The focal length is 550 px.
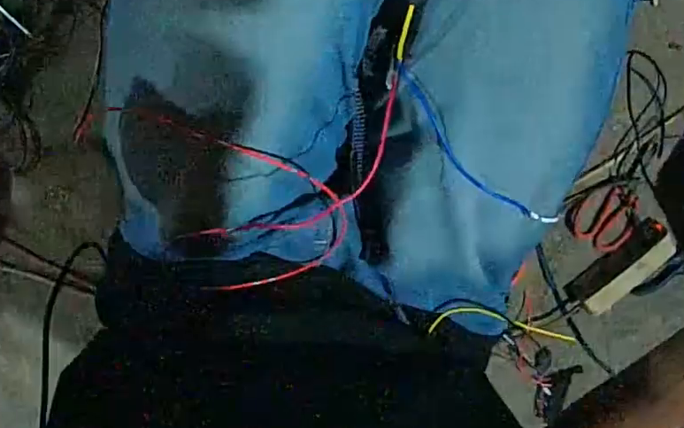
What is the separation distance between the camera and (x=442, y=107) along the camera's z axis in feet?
0.83

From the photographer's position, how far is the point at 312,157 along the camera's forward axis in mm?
314

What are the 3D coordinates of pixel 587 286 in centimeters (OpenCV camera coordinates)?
(35.3, 11.5, 72.4)

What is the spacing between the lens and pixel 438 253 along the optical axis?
32.6 centimetres

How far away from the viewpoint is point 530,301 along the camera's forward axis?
0.74 meters

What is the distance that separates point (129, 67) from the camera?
0.813 ft

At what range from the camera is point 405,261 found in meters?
0.34

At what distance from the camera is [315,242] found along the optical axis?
0.36 meters

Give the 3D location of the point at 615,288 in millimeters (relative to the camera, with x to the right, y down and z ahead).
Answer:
(368, 114, 663)

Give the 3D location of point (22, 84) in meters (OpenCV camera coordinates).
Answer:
(-0.393, -0.147, 0.572)

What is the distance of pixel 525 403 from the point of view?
812 mm

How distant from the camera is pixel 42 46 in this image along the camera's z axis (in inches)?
21.57
